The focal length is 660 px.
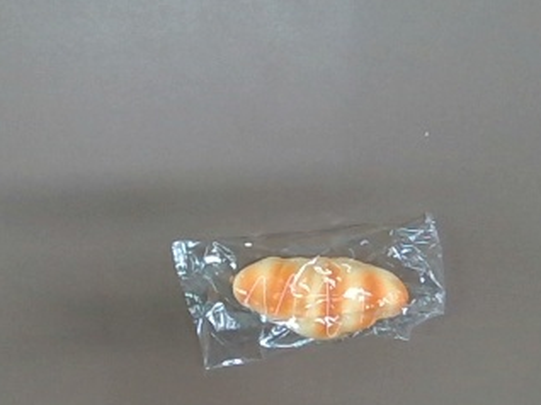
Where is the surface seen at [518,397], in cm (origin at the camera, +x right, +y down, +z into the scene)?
(20.4, 16.3, 56.6)

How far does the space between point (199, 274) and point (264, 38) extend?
0.597ft

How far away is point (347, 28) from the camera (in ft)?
1.61

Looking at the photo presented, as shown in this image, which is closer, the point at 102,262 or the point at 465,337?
the point at 102,262

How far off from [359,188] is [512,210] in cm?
12.1

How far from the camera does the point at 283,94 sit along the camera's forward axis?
0.49 meters

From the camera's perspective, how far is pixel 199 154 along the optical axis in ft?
1.62

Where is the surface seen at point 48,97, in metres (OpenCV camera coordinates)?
(-0.163, -0.077, 0.473)

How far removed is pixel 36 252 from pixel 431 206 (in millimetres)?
306

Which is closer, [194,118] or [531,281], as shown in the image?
[194,118]

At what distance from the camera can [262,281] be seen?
1.619ft

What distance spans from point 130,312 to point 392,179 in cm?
22.7

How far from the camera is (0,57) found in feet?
1.52

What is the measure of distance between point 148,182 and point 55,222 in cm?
7.8

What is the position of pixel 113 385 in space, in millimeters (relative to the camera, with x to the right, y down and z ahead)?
(-128, 149, 520)

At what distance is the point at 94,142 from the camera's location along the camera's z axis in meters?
0.48

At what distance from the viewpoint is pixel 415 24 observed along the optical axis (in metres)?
0.50

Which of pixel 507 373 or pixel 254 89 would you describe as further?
pixel 507 373

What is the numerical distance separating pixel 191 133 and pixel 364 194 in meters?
0.14

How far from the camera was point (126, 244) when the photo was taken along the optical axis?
50.0 centimetres

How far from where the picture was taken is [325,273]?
1.610 ft
